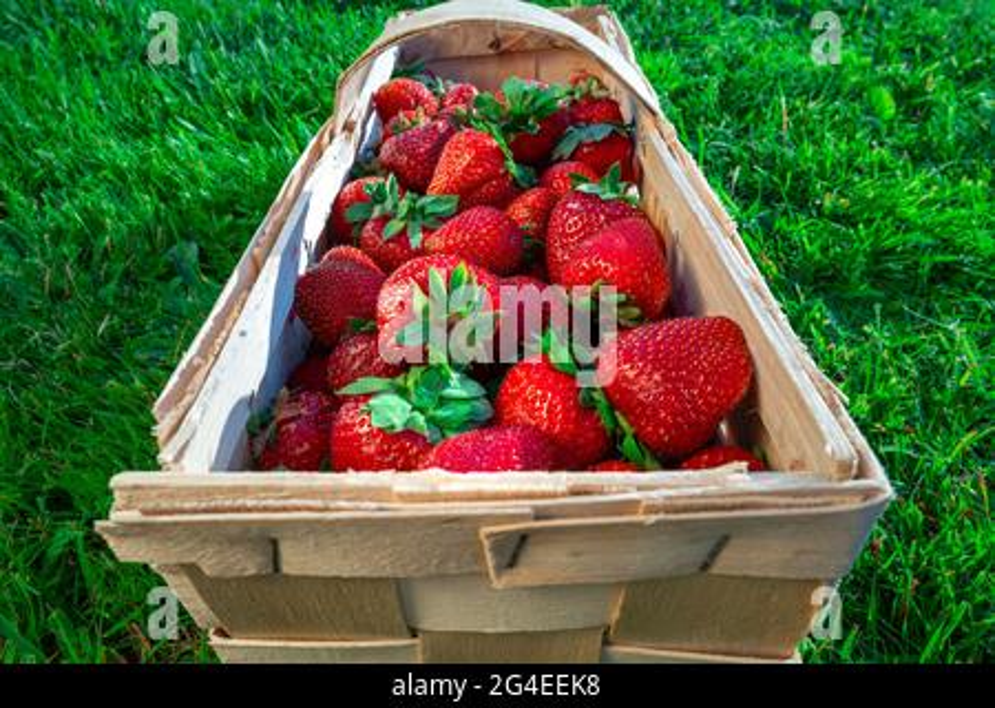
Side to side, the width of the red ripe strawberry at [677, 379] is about 0.04 m.
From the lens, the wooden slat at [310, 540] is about 0.34 m away.
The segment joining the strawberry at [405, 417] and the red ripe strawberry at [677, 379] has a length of 0.07 m.
